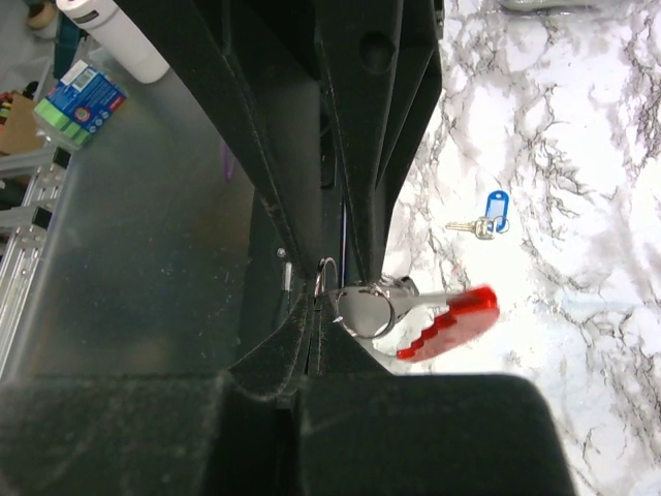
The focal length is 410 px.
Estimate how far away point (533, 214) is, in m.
0.431
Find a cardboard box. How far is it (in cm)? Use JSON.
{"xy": [19, 138], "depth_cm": 163.1}
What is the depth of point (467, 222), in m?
0.450
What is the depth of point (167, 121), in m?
0.668
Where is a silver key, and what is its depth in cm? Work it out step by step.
Position in the image: (482, 227)
Edge pixels: (446, 228), (494, 228)
Size in pixels = 494 - 446 = 48 px
True size ≈ 5.0 cm
Distance = focal length · true size / size in pixels = 410 · 5.0 / 48 = 42.7 cm
